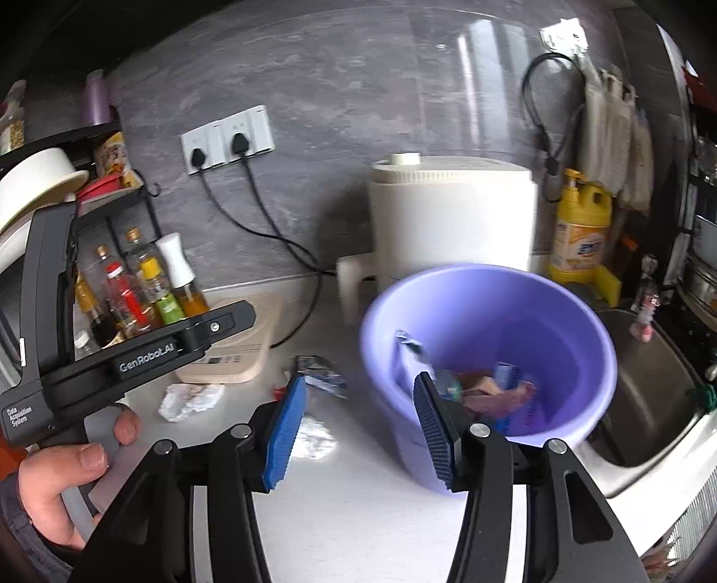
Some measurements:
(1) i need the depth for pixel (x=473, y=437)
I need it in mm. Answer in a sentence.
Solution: The estimated depth of pixel (x=473, y=437) from the camera is 69 mm.
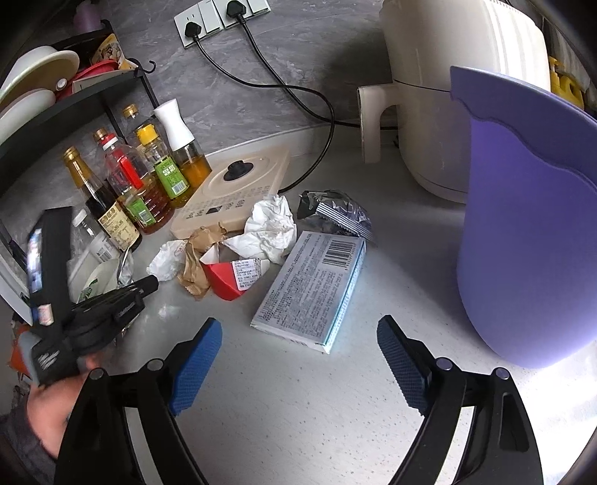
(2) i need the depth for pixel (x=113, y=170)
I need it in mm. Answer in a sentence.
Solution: The estimated depth of pixel (x=113, y=170) from the camera is 290 mm.
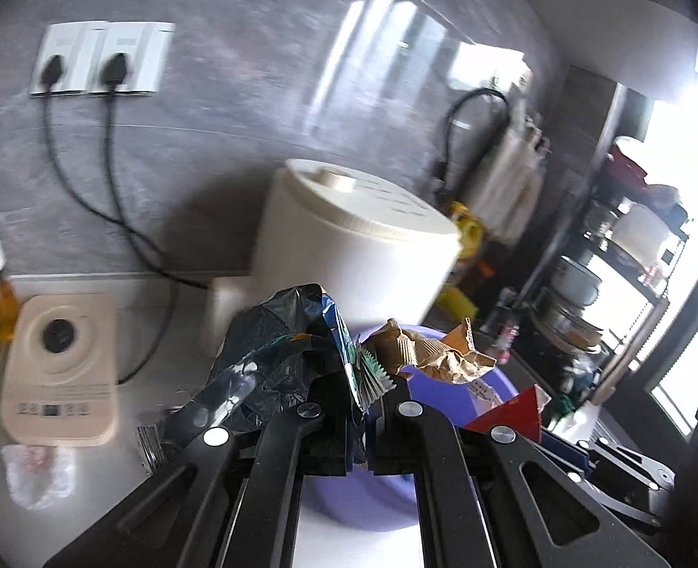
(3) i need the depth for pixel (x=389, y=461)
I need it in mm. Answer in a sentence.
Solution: The estimated depth of pixel (x=389, y=461) from the camera is 72 mm.
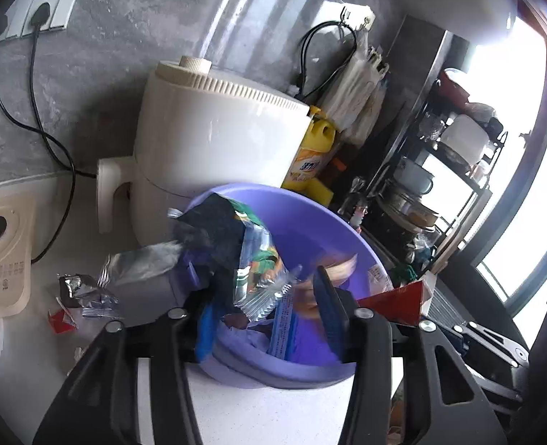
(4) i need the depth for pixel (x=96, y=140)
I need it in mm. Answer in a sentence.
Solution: The estimated depth of pixel (x=96, y=140) from the camera is 269 mm.
